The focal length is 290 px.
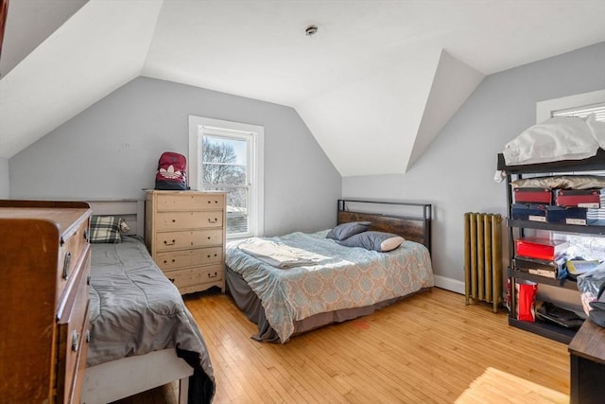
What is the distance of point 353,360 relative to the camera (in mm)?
1972

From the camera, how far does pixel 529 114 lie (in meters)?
2.70

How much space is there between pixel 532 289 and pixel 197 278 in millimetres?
3062

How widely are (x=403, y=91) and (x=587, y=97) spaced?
4.79ft

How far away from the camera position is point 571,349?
1.23 meters

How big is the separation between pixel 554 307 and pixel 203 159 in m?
3.83

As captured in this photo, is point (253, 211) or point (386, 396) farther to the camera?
point (253, 211)

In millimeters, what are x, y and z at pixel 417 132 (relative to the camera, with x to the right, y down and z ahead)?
(1278, -768, 3219)

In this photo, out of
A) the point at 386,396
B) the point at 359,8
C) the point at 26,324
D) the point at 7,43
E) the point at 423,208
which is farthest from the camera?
the point at 423,208

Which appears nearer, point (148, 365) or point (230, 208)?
point (148, 365)

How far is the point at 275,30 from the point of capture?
7.32 feet

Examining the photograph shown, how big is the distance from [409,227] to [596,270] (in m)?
1.80

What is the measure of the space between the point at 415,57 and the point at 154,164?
2878 millimetres

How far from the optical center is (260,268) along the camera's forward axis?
251 centimetres

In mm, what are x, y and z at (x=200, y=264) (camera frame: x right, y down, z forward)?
(-1067, 655, 3035)

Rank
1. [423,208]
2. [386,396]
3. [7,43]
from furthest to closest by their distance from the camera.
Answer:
[423,208], [386,396], [7,43]

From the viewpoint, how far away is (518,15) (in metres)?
2.01

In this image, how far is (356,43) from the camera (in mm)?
2414

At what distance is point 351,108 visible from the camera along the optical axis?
3.59 meters

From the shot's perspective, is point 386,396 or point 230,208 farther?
point 230,208

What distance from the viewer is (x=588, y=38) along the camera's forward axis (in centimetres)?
227

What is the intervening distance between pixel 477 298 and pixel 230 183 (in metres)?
3.08

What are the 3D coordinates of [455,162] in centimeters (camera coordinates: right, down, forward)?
(171, -44, 323)
